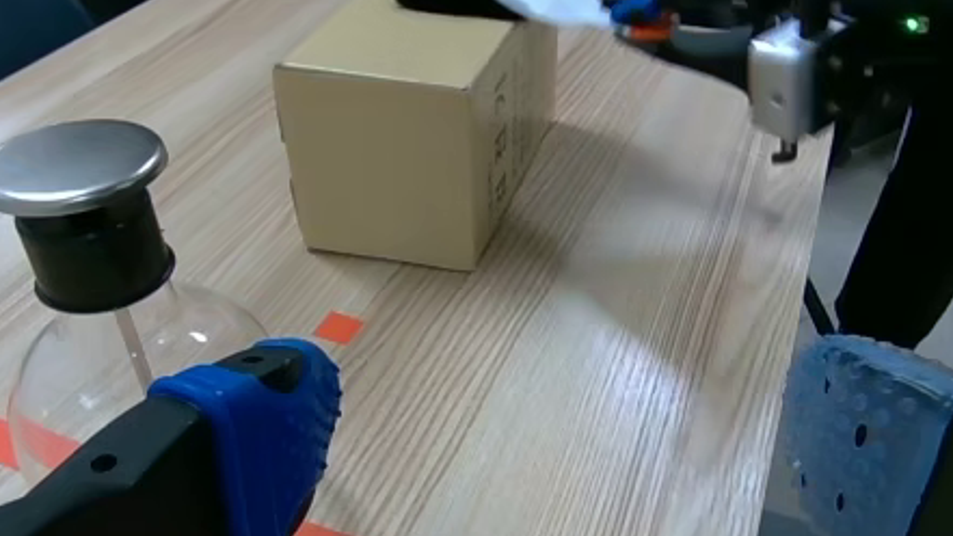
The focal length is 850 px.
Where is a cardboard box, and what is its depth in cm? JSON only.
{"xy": [413, 117], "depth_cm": 39.2}
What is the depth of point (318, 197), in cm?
43.4
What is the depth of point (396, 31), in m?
0.420
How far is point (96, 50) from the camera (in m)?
0.667
